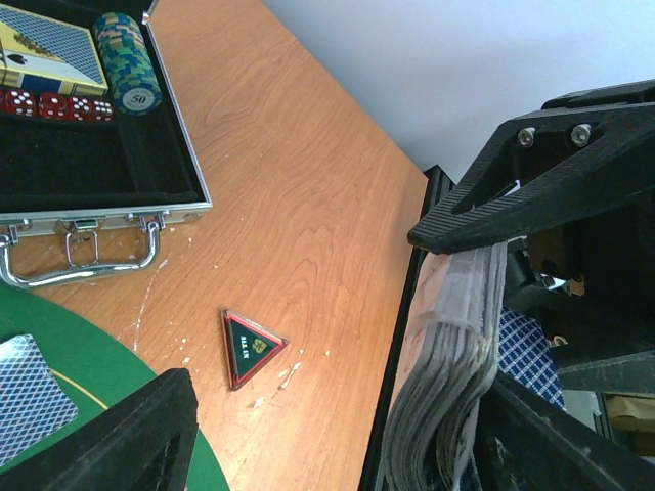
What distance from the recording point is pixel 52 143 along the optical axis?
11.92 inches

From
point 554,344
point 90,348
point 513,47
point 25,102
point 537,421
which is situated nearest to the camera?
point 537,421

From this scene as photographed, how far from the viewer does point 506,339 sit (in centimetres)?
12.8

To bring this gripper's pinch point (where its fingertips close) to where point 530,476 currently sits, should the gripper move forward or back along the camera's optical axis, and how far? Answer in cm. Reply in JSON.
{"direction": "back", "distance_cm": 1.9}

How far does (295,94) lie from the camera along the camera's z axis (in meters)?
0.558

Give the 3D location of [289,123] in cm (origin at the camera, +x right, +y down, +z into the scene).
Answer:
(-4.6, -16.1, 52.2)

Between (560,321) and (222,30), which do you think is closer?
(560,321)

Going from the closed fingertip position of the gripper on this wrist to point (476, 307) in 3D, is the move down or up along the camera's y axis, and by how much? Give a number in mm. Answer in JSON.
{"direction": "up", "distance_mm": 23}

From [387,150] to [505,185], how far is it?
0.537m

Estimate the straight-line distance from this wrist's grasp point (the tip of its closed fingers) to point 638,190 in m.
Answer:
0.099

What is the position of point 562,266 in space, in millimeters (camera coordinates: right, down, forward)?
(100, 8, 167)

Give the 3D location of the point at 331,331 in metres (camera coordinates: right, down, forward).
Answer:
(0.007, 0.089, 0.419)

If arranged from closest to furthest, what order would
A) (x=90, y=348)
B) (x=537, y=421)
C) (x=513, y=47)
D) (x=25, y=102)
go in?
(x=537, y=421) < (x=90, y=348) < (x=25, y=102) < (x=513, y=47)

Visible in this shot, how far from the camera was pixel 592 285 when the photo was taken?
0.163m

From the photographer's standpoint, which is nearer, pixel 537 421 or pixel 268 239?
pixel 537 421

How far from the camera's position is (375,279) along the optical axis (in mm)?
503

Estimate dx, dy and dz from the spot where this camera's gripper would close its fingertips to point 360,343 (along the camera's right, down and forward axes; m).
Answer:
(0.039, 0.071, 0.346)

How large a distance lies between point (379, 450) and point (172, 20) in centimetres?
52.2

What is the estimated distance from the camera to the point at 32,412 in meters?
0.233

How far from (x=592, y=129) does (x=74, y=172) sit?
0.330m

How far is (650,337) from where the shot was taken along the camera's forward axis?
0.132 meters

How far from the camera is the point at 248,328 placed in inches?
13.85

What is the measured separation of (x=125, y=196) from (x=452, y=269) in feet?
0.878

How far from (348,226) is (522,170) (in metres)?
0.368

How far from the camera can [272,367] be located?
35.6 cm

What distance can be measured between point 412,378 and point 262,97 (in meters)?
0.495

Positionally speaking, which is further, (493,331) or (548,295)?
(548,295)
